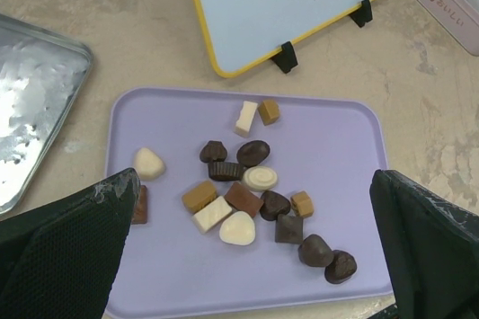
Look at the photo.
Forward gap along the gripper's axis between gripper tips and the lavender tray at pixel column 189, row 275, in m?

0.046

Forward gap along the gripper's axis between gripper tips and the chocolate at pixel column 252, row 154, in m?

0.156

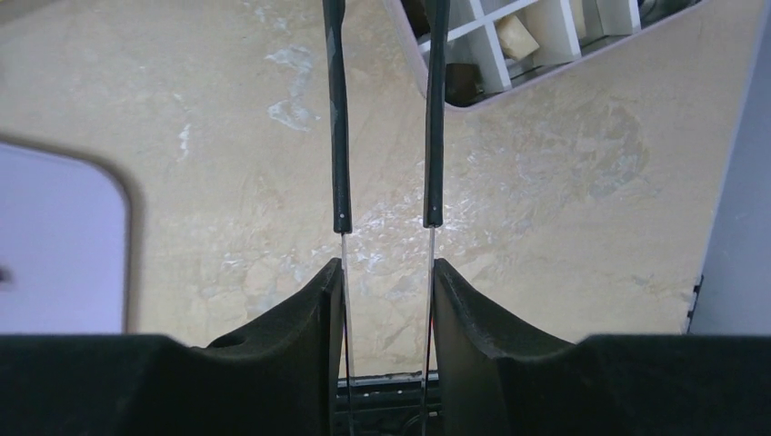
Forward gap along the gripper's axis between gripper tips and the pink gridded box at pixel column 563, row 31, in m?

0.159

